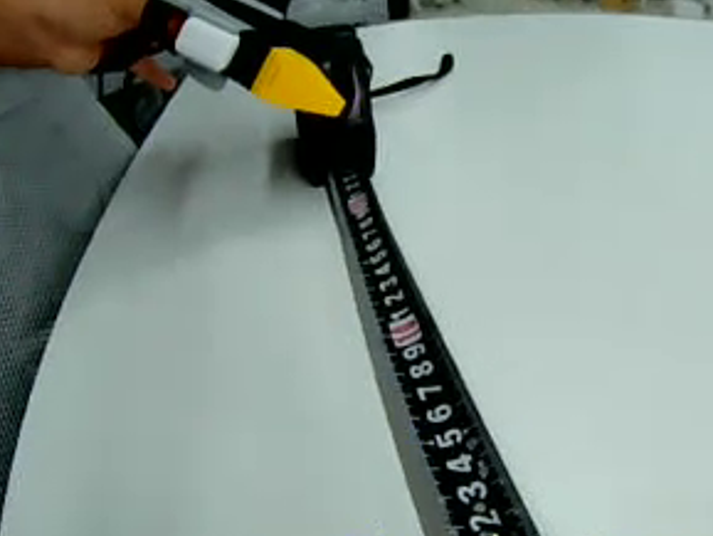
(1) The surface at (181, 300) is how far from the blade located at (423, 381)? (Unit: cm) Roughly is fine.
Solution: Approximately 13cm.
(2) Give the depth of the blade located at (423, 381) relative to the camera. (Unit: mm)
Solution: It's 172mm away.
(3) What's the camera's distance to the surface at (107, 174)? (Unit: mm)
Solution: 391mm, roughly.
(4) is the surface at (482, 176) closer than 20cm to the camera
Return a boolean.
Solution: False
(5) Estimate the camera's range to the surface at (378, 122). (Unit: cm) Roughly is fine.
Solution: The camera is 36cm from the surface at (378, 122).
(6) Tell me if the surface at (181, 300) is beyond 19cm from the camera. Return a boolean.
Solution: True
